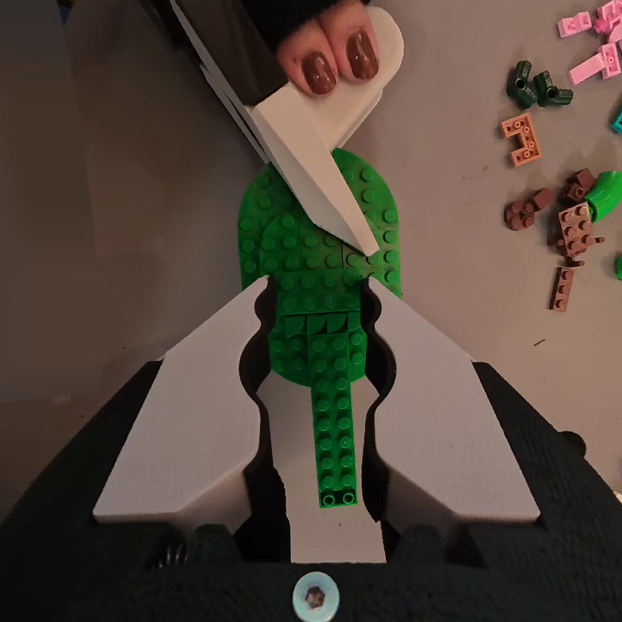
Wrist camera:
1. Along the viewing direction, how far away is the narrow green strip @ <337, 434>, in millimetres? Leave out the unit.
162
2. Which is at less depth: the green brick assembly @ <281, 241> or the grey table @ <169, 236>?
green brick assembly
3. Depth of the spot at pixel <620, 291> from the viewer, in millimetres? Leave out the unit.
227
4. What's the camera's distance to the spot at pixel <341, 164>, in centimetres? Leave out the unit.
15.5
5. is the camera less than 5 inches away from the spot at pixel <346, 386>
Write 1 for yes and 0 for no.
0
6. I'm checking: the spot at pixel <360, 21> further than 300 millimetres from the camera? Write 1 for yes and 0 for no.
0
